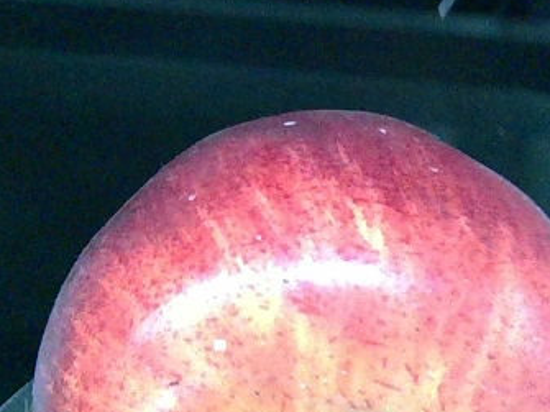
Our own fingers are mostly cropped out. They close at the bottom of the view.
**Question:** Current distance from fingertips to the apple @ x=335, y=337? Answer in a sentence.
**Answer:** From the fingertips, the distance to the apple @ x=335, y=337 comes to 1.7 in.

